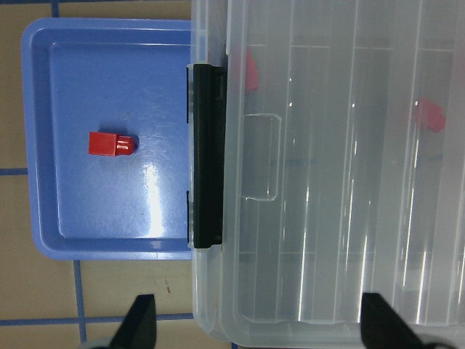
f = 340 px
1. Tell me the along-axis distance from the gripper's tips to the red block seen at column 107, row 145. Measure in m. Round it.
0.31 meters
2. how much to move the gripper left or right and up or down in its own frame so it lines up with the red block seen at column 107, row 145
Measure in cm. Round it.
Left: 19 centimeters, up: 7 centimeters
